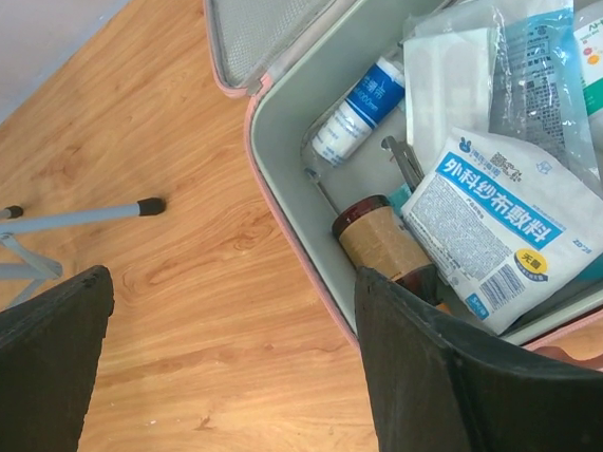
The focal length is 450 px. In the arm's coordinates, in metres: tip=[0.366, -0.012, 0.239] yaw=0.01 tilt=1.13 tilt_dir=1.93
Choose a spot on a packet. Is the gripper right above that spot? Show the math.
Packet: at (509, 224)
Going straight down, the gripper lands at: (422, 279)
Gap right in the image ≈ 0.066 m
Gap up in the image ≈ 0.027 m
Image right, in the arm's axes = (cos(yaw), sin(yaw)) = (cos(0.01), sin(0.01)) = (1.000, 0.010)
Image up, in the arm's axes = (-sin(yaw), cos(yaw)) = (-0.010, 1.000)
Move = gap right · image right + gap up · image up = 0.066 · (1.000, 0.010) + 0.027 · (-0.010, 1.000) = (0.066, 0.028) m
Target = tip + move = (0.366, -0.012) + (0.066, 0.028) = (0.432, 0.016) m
Length of the move = √(0.066² + 0.028²) = 0.072 m
Lined up (within 0.02 m)? 0.072 ≥ 0.02, so no
